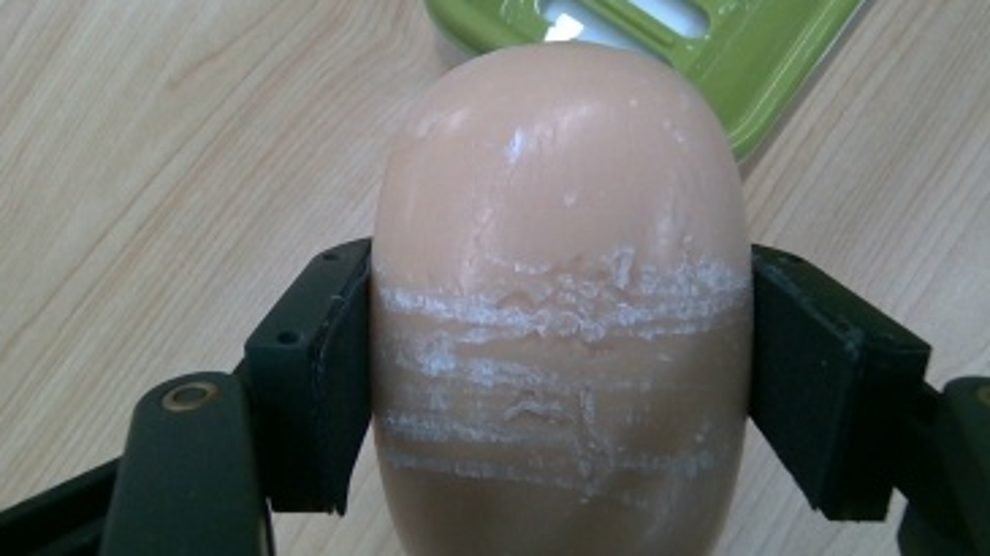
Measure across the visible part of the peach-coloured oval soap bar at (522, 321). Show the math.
Physical span ≈ 5.0 cm
Edges: (372, 321), (749, 321)
Span in the image = 749 − 372 = 377 px
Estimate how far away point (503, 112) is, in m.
0.076
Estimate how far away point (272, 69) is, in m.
0.178
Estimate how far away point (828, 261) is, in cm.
16.5
